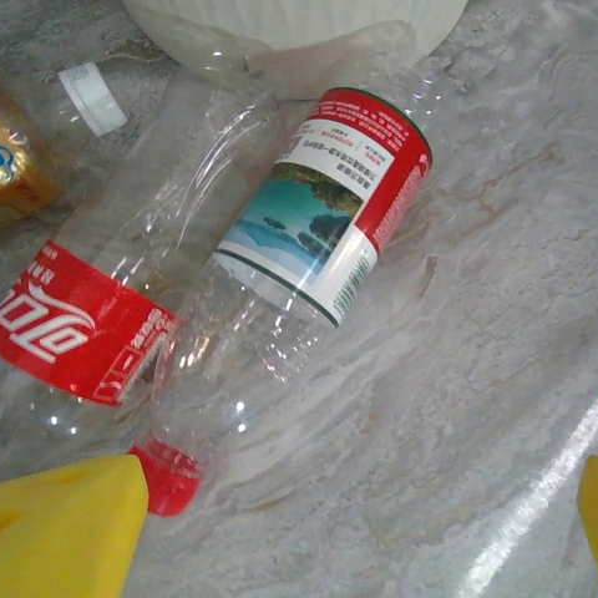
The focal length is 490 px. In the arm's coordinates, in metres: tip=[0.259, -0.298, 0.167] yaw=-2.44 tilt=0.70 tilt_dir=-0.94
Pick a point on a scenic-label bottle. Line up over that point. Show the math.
Scenic-label bottle: at (324, 212)
Where the gripper would land: (341, 448)
Error right in the picture ≈ -0.009 m
Error up in the picture ≈ 0.093 m
Picture right, in the arm's axes = (cos(yaw), sin(yaw)) = (cos(-2.44), sin(-2.44)) = (-0.764, -0.645)
Picture up, in the arm's axes = (-sin(yaw), cos(yaw)) = (0.645, -0.764)
Move = error right × picture right + error up × picture up = -0.009 × (-0.764, -0.645) + 0.093 × (0.645, -0.764) = (0.067, -0.065) m
Goal = tip + move = (0.259, -0.298) + (0.067, -0.065) = (0.326, -0.363) m
Distance to move = √(0.067² + (-0.065)²) = 0.093 m
Lined up already (within 0.02 m)? 0.093 ≥ 0.02, so no
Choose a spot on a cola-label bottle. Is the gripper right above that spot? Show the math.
Cola-label bottle: at (75, 327)
Where the gripper would land: (341, 448)
Error right in the picture ≈ -0.102 m
Error up in the picture ≈ 0.047 m
Picture right, in the arm's axes = (cos(yaw), sin(yaw)) = (cos(-2.44), sin(-2.44)) = (-0.764, -0.645)
Picture up, in the arm's axes = (-sin(yaw), cos(yaw)) = (0.645, -0.764)
Move = error right × picture right + error up × picture up = -0.102 × (-0.764, -0.645) + 0.047 × (0.645, -0.764) = (0.108, 0.030) m
Goal = tip + move = (0.259, -0.298) + (0.108, 0.030) = (0.367, -0.268) m
Distance to move = √(0.108² + 0.030²) = 0.112 m
Lined up (within 0.02 m)? 0.112 ≥ 0.02, so no
